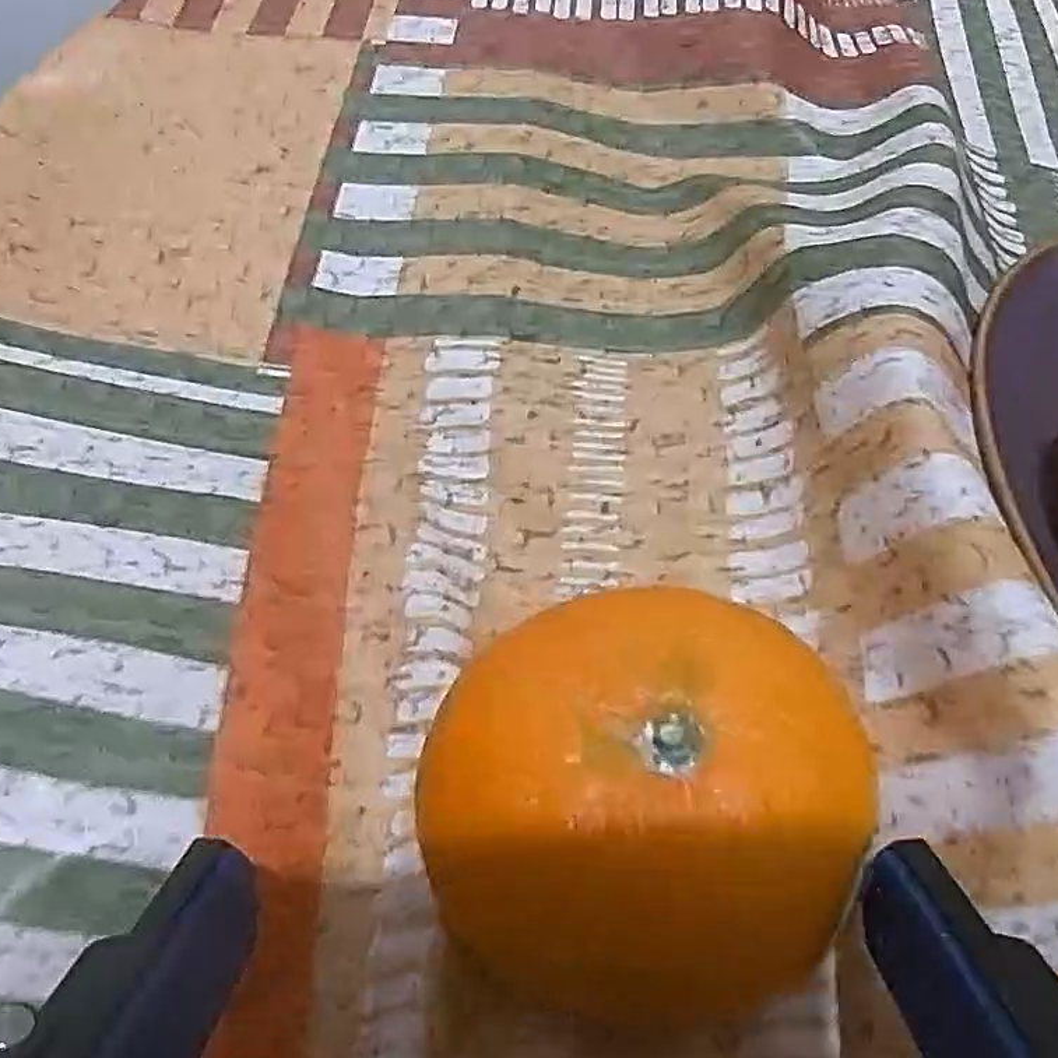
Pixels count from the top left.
The estimated width of the large orange at pixel 649,791 is 6 centimeters.
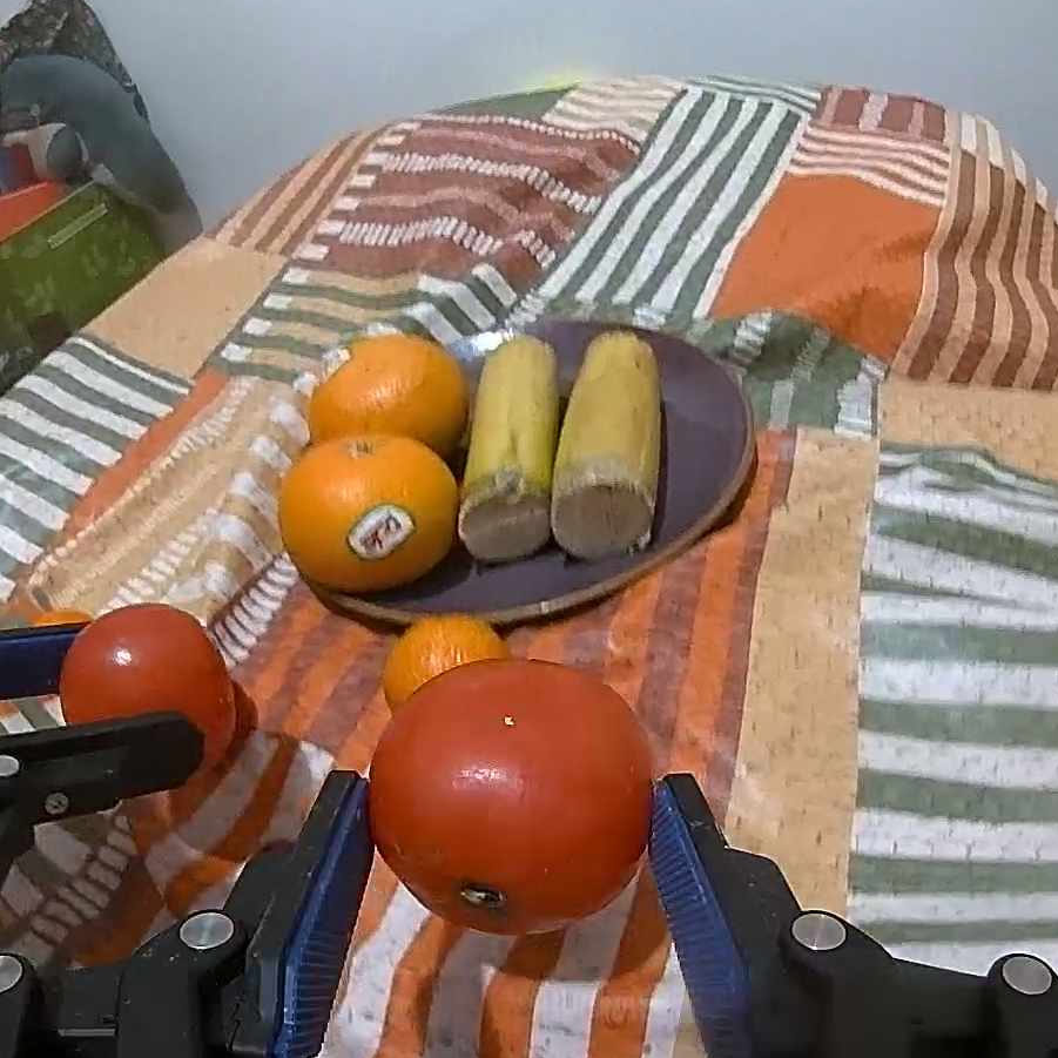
The estimated width of the small dark red oval fruit at pixel 510,780 is 5 centimeters.
